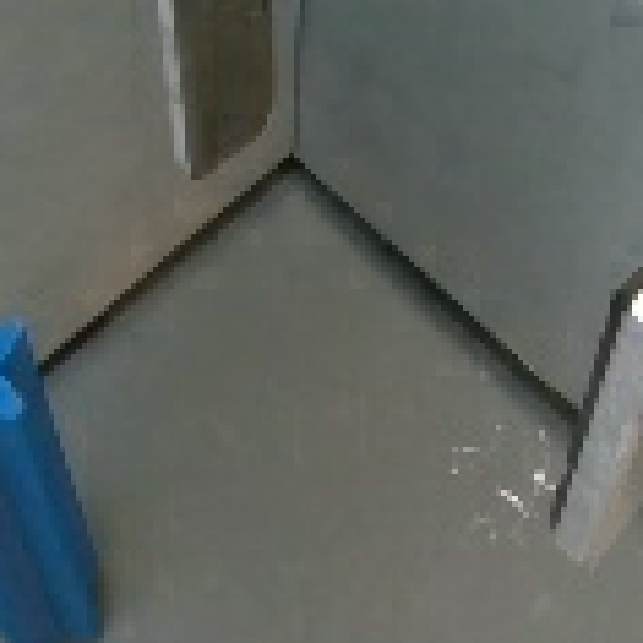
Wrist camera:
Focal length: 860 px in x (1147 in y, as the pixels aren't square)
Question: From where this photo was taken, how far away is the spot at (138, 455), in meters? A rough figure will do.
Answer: 0.35 meters

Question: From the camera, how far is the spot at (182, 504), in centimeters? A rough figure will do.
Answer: 34 centimeters

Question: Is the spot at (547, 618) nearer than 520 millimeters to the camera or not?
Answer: Yes

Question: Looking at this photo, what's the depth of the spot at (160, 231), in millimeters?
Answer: 403 millimeters

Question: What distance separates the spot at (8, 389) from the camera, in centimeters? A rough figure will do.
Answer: 24 centimeters

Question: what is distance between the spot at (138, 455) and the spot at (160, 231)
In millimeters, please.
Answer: 87 millimeters

